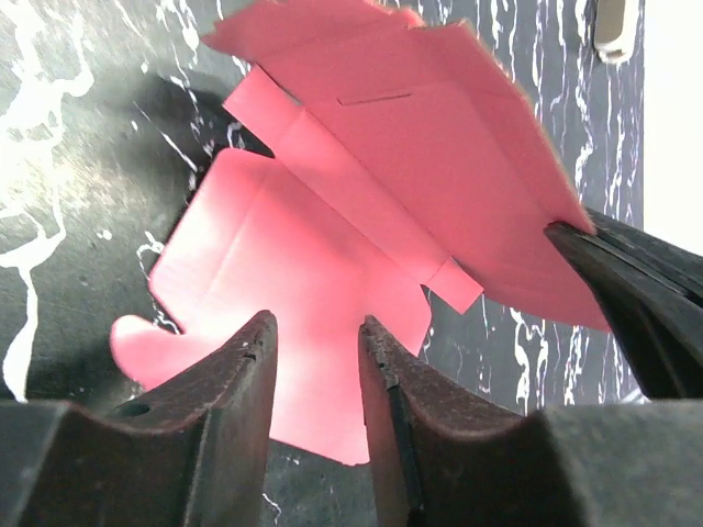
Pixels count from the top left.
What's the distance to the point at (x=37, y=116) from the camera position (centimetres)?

About 13.9 centimeters

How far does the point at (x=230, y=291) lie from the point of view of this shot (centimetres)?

About 18.9 centimeters

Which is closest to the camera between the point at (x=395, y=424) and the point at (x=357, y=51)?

The point at (x=395, y=424)

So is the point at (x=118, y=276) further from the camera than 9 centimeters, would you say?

Yep

